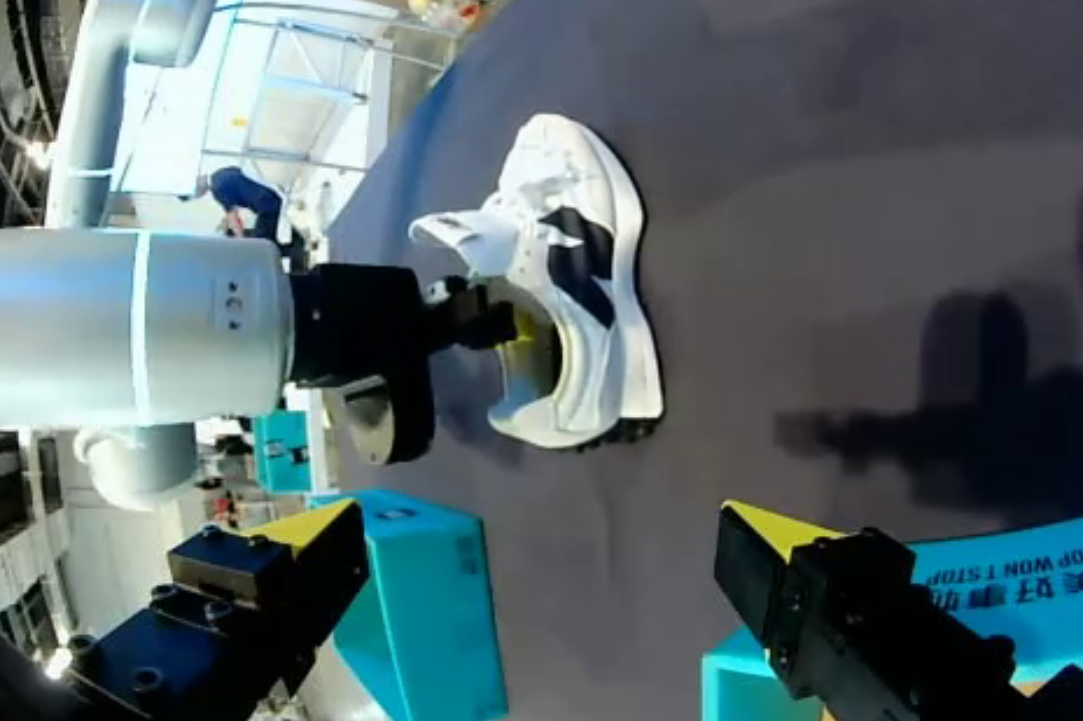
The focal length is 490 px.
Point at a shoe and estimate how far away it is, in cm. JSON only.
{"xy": [559, 232], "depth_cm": 36.1}
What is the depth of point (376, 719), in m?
3.29
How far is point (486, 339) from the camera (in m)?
0.34
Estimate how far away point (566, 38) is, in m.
0.47
